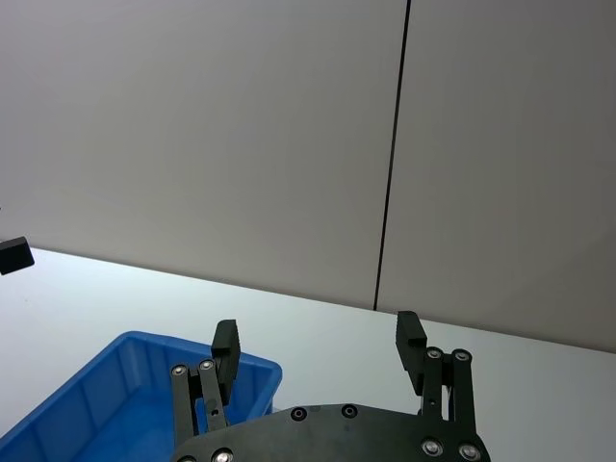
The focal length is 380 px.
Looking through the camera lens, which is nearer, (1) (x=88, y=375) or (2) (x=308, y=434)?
(2) (x=308, y=434)

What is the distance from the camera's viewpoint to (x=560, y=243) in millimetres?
459

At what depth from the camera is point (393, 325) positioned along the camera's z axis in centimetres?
53.0

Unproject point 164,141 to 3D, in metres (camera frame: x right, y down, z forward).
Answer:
(-0.216, -0.137, 0.572)

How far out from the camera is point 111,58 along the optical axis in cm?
54.6

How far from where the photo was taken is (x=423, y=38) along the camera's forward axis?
1.394 ft

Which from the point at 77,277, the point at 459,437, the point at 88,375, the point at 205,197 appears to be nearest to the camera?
the point at 459,437

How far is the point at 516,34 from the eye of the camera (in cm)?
39.6

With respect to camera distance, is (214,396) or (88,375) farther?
(88,375)

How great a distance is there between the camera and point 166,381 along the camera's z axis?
40.1cm

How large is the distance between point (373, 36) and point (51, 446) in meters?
0.518

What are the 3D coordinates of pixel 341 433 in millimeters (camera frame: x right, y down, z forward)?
(10, 57, 107)

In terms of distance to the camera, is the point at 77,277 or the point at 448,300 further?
the point at 77,277

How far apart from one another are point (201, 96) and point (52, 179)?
1.116 feet

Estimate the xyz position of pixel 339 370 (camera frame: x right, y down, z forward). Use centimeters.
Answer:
(3.9, 16.5, 45.2)

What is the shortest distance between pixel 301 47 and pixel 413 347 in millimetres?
420

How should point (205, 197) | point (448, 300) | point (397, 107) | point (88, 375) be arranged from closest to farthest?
1. point (88, 375)
2. point (397, 107)
3. point (448, 300)
4. point (205, 197)

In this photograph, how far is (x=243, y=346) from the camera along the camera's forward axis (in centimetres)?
48.9

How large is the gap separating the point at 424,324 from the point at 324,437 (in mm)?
463

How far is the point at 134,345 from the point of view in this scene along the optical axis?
1.288 ft

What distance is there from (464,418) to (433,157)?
0.389 metres

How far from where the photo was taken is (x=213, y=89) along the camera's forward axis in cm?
52.1

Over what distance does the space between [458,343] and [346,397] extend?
181 millimetres
